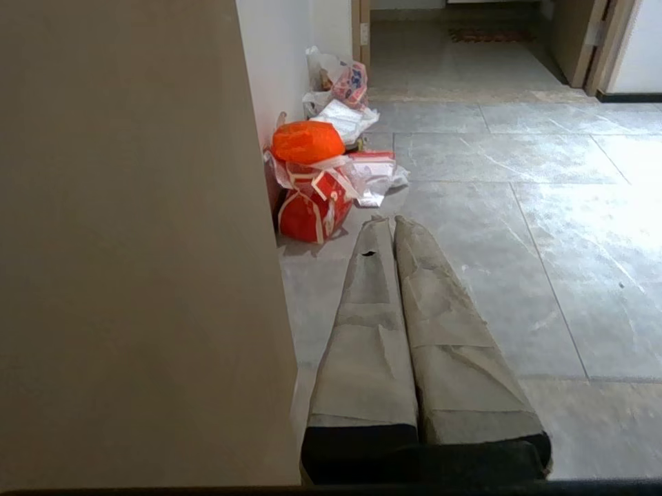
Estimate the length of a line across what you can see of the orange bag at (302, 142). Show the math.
Real size ≈ 18.6 cm
Opposite edges: (272, 142), (342, 142)
Size in pixels = 342 − 272 = 70 px
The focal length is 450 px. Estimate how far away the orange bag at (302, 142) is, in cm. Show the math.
Distance = focal length × real size ÷ size in pixels = 450 × 18.6 ÷ 70 = 119.6 cm
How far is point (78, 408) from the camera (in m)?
0.18
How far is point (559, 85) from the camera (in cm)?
231.3
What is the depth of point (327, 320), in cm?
106.7
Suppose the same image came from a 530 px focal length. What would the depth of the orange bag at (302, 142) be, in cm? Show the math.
Distance = focal length × real size ÷ size in pixels = 530 × 18.6 ÷ 70 = 140.8 cm
